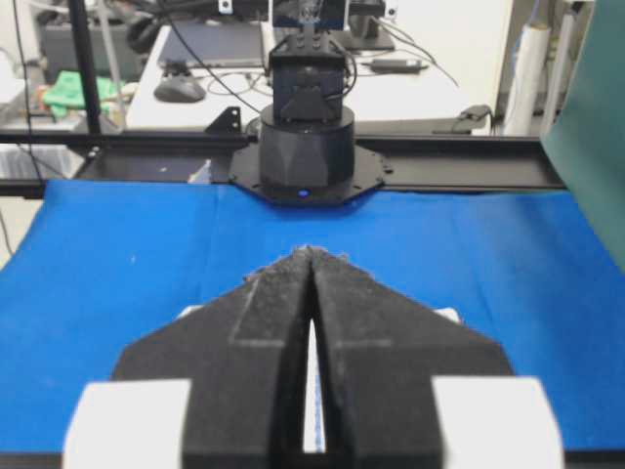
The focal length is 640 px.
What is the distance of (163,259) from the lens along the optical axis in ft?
2.138

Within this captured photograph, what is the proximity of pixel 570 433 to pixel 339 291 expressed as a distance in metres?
0.050

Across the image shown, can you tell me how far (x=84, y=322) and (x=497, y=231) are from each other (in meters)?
0.452

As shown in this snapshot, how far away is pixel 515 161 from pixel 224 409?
2.805 feet

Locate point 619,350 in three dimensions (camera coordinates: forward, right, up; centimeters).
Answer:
(56.0, 27.5, -9.5)

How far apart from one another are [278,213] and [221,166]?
0.153 metres

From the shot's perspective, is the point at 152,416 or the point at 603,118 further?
the point at 603,118

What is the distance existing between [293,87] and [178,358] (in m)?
0.652

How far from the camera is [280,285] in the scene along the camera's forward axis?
0.412ft

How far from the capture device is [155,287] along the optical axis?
61.0 centimetres

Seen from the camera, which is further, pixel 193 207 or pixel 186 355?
pixel 193 207

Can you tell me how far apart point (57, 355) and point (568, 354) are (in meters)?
0.434

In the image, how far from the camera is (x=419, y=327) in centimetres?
9.7

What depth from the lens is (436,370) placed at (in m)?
0.083

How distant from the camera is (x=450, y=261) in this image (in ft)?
2.183

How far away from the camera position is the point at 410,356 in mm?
93

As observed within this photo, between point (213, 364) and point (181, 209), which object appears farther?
point (181, 209)

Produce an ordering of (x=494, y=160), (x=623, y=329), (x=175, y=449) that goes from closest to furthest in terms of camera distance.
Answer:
(x=175, y=449) < (x=623, y=329) < (x=494, y=160)

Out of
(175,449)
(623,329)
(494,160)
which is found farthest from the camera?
(494,160)

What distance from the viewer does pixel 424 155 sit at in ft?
2.872

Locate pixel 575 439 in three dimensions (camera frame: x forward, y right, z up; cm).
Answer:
(7.8, 3.3, -2.4)

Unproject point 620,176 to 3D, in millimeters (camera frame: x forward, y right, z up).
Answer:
(674, 332, 71)

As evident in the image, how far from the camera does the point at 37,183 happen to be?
0.787m
